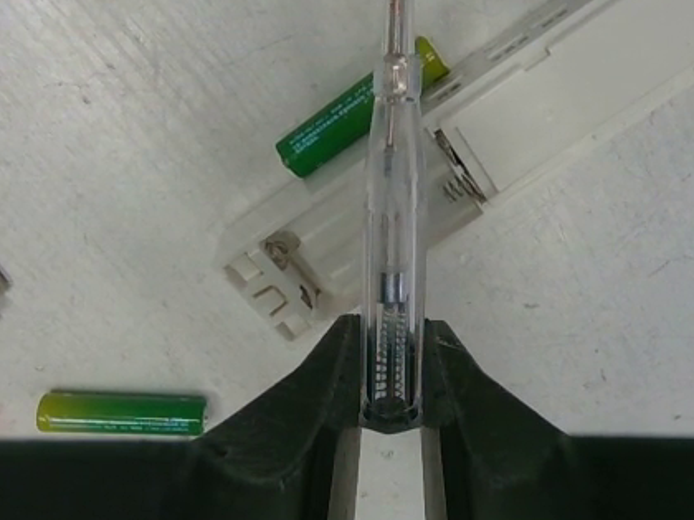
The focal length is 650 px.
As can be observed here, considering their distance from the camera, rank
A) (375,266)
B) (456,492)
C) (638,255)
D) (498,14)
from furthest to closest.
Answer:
(638,255), (498,14), (375,266), (456,492)

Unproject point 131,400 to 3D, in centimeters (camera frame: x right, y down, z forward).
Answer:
(-5.9, 3.8, 18.4)

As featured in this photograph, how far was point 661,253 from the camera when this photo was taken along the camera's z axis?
0.18 meters

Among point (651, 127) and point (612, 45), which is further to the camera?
point (651, 127)

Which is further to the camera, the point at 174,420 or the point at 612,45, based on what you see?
the point at 174,420

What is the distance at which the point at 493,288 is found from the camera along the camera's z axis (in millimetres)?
180

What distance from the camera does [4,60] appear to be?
14.8 centimetres

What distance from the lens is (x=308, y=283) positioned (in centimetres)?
15.2

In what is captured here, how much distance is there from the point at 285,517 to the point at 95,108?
13.0 centimetres

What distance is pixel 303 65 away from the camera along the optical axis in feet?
0.50

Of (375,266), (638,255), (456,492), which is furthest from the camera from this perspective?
(638,255)

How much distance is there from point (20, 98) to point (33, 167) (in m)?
0.02

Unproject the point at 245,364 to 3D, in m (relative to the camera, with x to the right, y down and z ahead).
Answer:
(-0.028, 0.029, 0.185)

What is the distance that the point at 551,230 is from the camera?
0.568 ft

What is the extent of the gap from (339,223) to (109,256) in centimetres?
6.2

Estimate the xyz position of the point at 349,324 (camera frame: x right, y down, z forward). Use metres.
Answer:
(0.001, 0.013, 0.137)

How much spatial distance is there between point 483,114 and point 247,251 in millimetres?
60

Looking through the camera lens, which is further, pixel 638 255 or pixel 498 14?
pixel 638 255

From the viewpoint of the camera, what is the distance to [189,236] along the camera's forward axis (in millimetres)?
168

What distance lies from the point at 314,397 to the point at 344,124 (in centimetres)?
7.3

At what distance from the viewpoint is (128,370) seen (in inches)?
7.23

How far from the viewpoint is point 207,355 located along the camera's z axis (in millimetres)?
183
